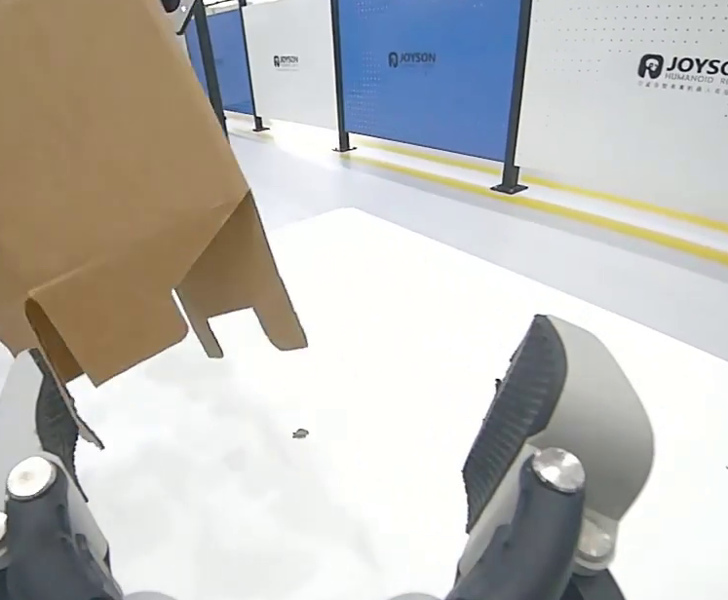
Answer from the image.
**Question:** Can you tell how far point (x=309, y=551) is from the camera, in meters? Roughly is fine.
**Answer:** 0.32

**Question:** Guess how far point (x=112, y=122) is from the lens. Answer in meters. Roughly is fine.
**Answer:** 0.13

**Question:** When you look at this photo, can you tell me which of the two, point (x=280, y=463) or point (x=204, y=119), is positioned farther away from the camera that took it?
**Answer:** point (x=280, y=463)

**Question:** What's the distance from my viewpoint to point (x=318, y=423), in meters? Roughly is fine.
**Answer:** 0.41

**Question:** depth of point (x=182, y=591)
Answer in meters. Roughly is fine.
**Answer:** 0.29

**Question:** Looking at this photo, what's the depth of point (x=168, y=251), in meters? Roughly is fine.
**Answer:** 0.15

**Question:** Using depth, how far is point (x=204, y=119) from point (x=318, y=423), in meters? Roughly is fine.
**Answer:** 0.32

